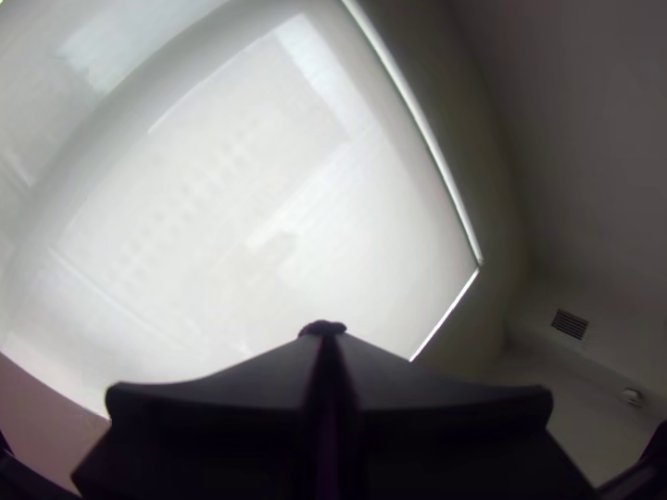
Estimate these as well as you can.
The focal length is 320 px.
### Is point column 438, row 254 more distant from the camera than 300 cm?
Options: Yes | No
No

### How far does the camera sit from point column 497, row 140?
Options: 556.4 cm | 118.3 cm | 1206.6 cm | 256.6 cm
118.3 cm

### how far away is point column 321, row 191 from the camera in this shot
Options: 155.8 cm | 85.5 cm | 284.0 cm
85.5 cm

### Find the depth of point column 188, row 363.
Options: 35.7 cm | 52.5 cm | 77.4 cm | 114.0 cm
77.4 cm

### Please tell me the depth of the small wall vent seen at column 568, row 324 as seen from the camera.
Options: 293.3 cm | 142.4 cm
142.4 cm

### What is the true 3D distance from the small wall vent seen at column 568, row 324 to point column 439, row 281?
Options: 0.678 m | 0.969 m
0.969 m

